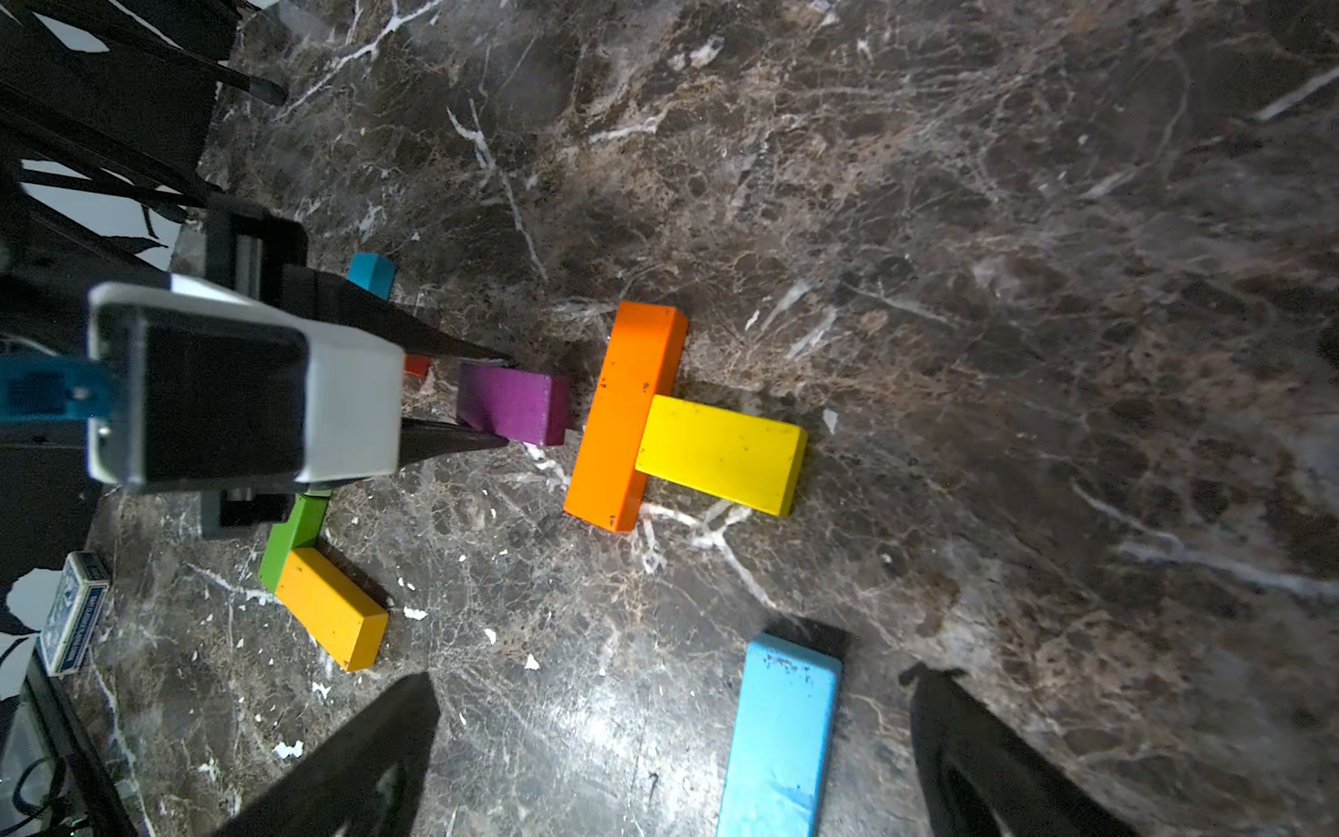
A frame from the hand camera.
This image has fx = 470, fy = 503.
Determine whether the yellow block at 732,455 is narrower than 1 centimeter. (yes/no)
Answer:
no
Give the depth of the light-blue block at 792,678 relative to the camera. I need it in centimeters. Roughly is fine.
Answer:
As far as I can tell, the light-blue block at 792,678 is 15 centimeters from the camera.
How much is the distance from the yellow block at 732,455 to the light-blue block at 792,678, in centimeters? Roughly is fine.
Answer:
Measured in 3D, the distance from the yellow block at 732,455 to the light-blue block at 792,678 is 7 centimeters.
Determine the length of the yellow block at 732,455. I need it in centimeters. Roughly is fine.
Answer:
The object referred to as the yellow block at 732,455 is roughly 6 centimeters long.
